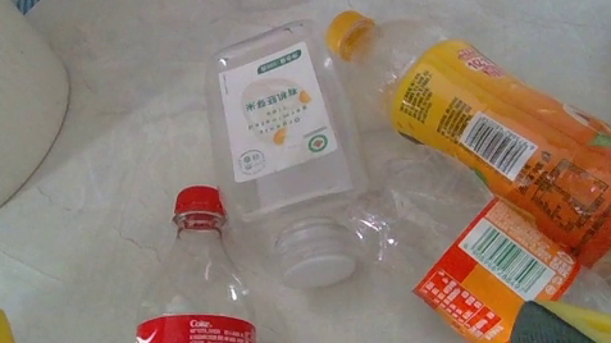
Seen from the camera, does reaching the yellow-orange bottle at [588, 182] from its right put the hand between the white cap at [315, 246] and the yellow-orange bottle at [588, 182]? Answer: no
If the white cap at [315, 246] rolls and bumps the yellow-orange bottle at [588, 182], does the yellow-orange bottle at [588, 182] get pushed left or right as the camera sees it? Answer: right
